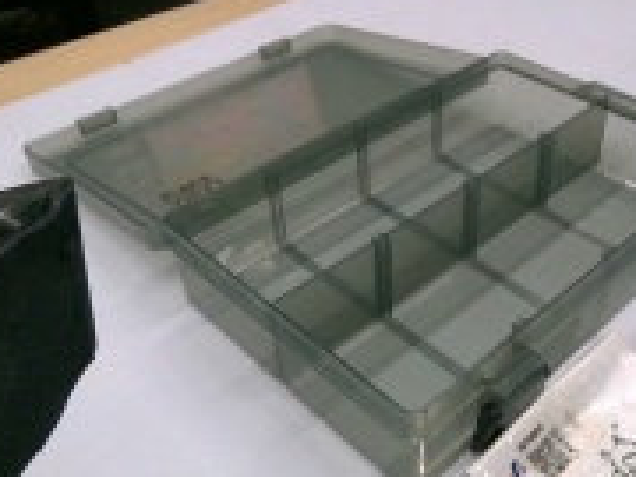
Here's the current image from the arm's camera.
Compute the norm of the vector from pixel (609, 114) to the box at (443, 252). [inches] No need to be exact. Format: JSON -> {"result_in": 4}
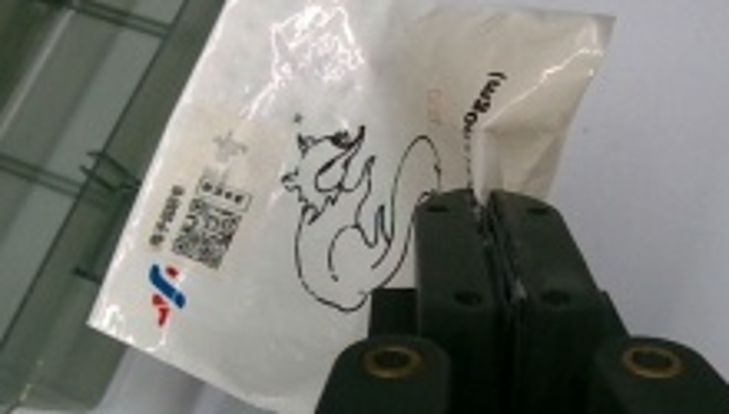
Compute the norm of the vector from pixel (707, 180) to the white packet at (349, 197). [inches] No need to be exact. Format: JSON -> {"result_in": 4}
